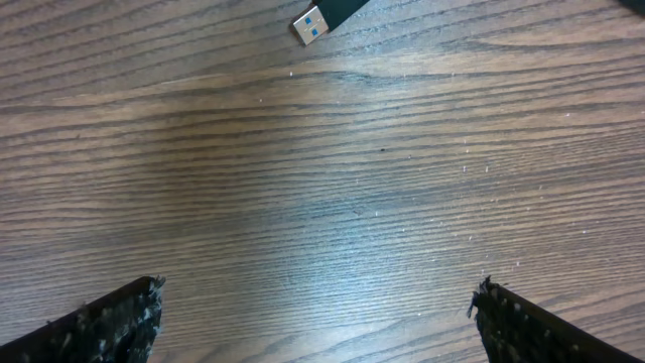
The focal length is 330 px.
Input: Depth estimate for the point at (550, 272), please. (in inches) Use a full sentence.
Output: The distance between the lens and the point at (550, 272) is 8.1 inches.
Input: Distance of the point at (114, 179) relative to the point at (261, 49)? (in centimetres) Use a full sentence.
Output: The segment joining the point at (261, 49) and the point at (114, 179) has a length of 10.3 centimetres.
